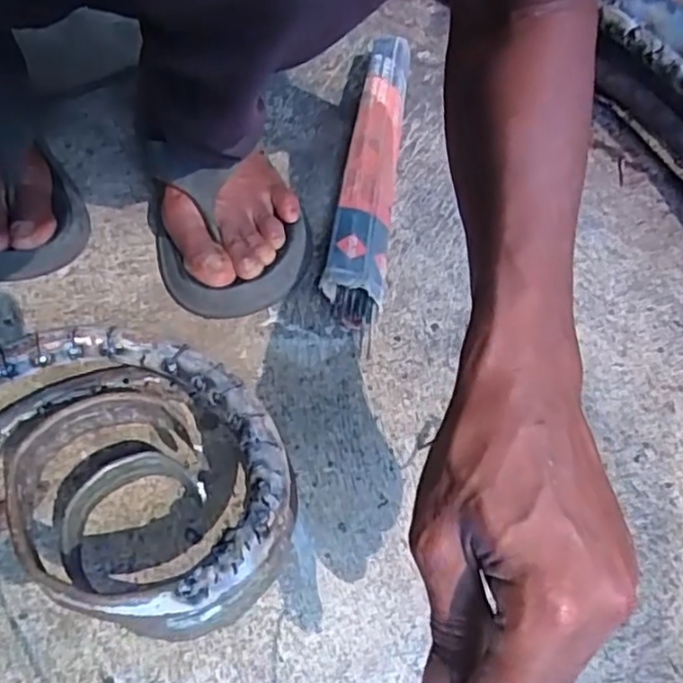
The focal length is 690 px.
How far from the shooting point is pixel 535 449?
0.243 meters

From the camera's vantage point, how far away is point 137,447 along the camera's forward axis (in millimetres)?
428

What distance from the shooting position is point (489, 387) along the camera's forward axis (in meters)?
0.256

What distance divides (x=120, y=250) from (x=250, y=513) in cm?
27.4

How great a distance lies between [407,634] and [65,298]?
0.322 metres

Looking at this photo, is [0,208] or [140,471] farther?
[0,208]

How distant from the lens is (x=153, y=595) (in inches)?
11.85

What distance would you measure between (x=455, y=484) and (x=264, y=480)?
123 mm

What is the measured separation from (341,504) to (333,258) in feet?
0.562

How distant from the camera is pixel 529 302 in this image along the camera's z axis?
27.5 centimetres

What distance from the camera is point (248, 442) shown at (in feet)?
1.159

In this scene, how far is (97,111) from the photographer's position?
615 millimetres

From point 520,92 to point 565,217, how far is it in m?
0.069

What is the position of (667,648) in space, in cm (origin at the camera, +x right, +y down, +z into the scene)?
(17.9, 16.9, 37.9)

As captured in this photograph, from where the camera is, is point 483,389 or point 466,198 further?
point 466,198

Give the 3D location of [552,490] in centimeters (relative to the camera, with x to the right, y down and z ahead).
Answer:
(7.2, 5.1, 23.6)

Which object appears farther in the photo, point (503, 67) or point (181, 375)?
point (181, 375)

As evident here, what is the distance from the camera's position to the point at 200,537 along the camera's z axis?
397 mm

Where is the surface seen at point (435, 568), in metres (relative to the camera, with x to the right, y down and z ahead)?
(0.034, 0.081, 0.246)

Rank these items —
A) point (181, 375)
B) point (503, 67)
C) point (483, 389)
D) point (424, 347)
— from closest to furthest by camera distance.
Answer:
point (483, 389) → point (503, 67) → point (181, 375) → point (424, 347)

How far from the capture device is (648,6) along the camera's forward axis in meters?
0.597

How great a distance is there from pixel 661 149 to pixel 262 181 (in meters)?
0.373

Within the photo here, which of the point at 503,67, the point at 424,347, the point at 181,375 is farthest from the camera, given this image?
the point at 424,347
